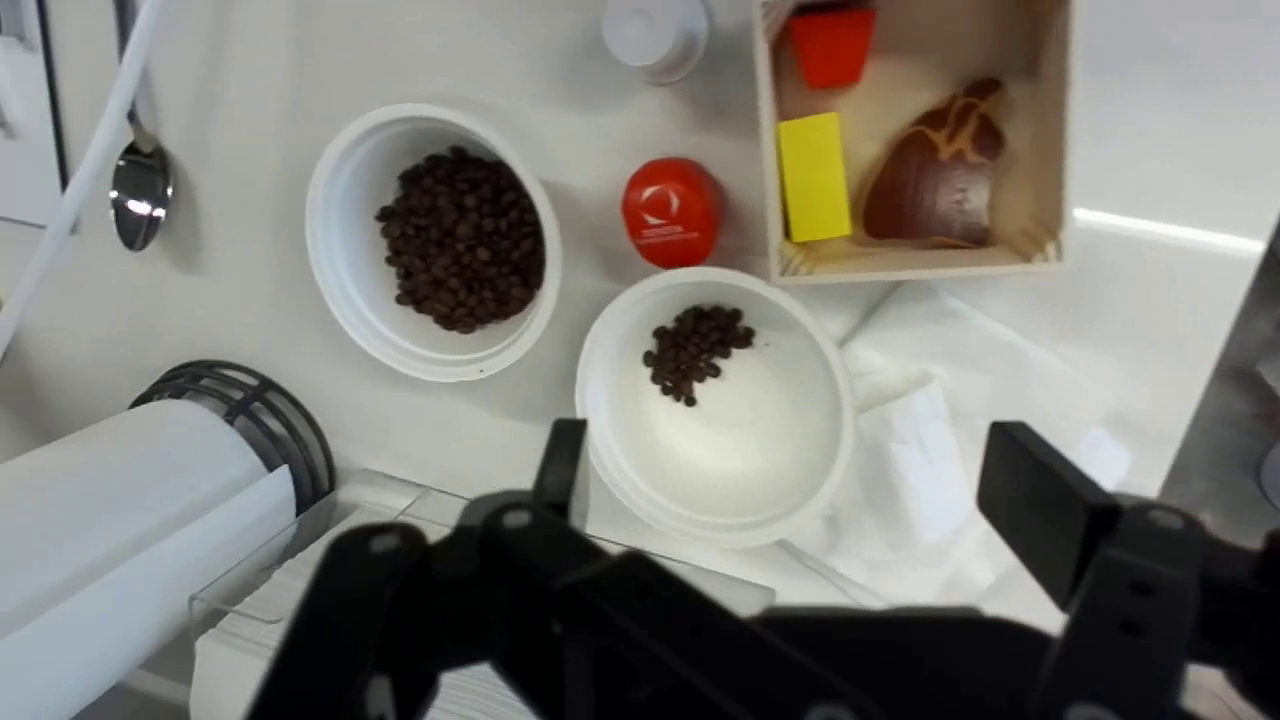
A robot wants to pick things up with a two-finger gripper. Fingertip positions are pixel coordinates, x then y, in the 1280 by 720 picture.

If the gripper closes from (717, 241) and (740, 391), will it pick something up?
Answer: Yes

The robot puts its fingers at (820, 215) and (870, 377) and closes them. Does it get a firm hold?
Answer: No

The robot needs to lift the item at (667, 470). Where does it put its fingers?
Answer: [[715, 393], [724, 243]]

